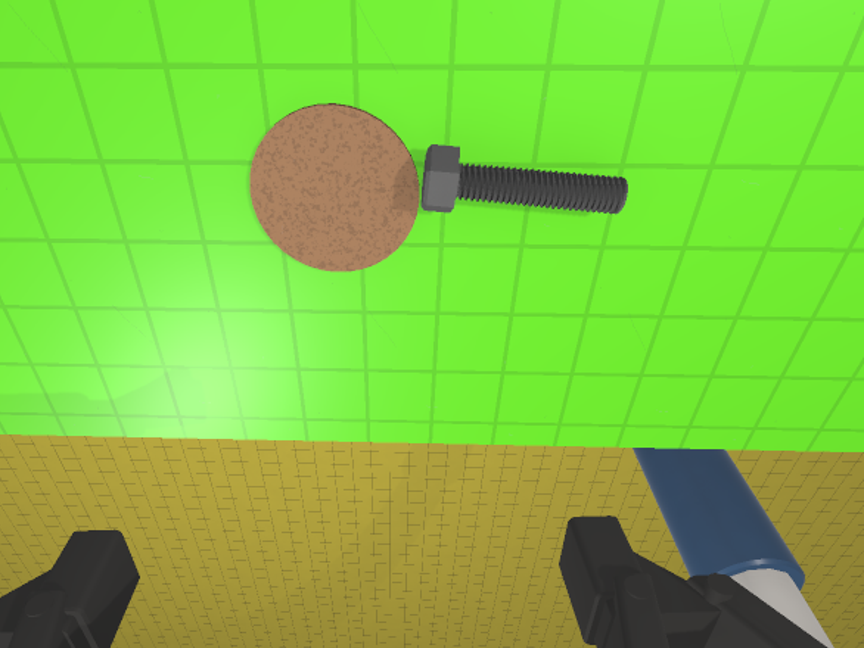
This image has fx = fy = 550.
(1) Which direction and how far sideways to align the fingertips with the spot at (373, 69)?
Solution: Roughly 5 mm right.
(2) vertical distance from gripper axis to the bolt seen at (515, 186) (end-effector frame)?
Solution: Moving 22 mm up aligns it.
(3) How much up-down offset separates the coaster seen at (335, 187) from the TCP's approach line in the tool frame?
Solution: Go 15 mm up.
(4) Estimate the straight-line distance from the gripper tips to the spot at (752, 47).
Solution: Around 307 mm to the spot at (752, 47).
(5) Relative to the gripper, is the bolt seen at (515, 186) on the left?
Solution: No
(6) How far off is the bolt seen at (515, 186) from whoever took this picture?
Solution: Estimated at 289 mm.
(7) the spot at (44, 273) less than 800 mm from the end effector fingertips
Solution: Yes
